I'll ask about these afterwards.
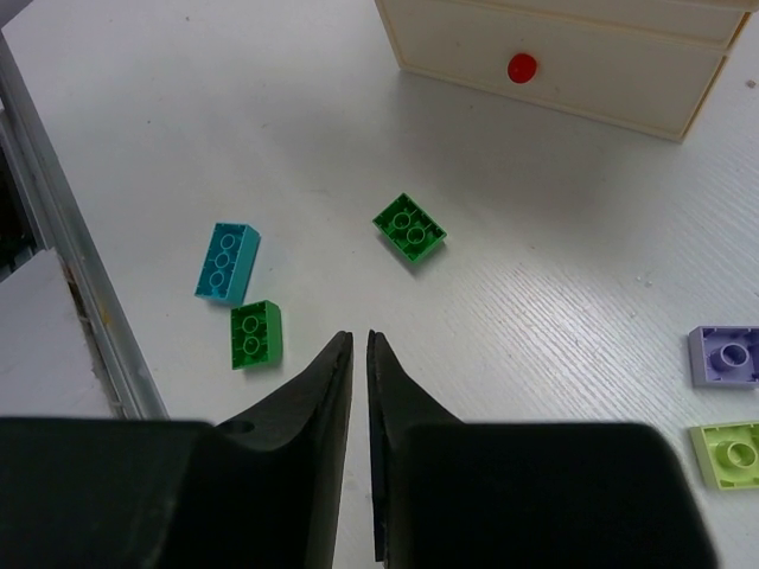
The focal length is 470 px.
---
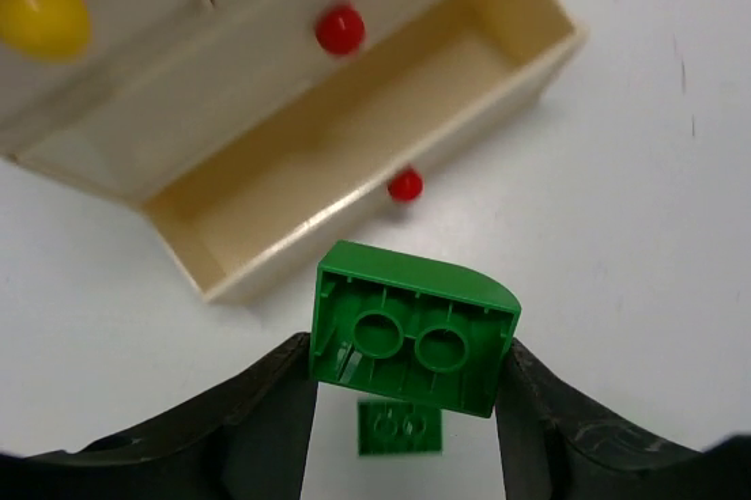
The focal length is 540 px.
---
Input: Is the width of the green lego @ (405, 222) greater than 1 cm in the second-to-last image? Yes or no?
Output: Yes
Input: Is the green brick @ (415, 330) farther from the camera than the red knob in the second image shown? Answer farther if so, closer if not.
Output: Closer
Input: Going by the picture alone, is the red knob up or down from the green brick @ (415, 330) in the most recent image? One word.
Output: Up
